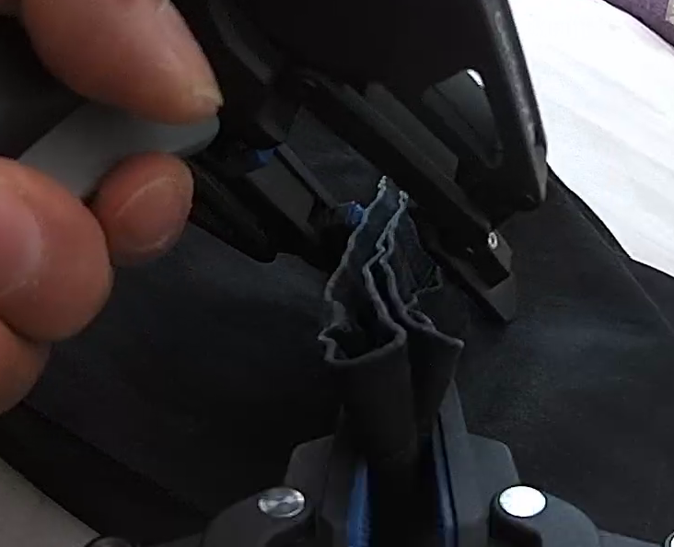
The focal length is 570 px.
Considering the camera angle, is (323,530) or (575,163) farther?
(575,163)

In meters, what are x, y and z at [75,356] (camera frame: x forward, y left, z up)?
(0.155, 0.078, -0.025)

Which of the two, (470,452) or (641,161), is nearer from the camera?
(470,452)

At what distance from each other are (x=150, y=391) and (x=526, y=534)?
0.113 meters

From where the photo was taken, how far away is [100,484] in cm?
13.8

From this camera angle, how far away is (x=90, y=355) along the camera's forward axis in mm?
154

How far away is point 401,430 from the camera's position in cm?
9.2

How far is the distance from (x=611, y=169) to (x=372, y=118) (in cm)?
35.2

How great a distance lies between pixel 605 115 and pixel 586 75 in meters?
0.077

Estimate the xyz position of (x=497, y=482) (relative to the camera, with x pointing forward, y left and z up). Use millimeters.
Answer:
(82, -25, -33)

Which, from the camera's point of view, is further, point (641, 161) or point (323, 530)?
point (641, 161)

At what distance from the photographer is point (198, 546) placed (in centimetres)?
7.2

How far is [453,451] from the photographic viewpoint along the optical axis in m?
0.090

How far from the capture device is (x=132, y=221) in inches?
3.11

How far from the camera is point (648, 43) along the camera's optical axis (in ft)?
2.495

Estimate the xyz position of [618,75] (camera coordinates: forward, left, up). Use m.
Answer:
(0.561, -0.318, 0.225)

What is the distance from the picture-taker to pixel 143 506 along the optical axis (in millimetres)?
137

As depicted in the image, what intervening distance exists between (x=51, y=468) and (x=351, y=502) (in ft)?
0.335

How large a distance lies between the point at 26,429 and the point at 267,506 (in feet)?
0.325

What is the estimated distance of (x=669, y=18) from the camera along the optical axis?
0.861m

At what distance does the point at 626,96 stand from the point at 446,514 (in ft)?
1.905
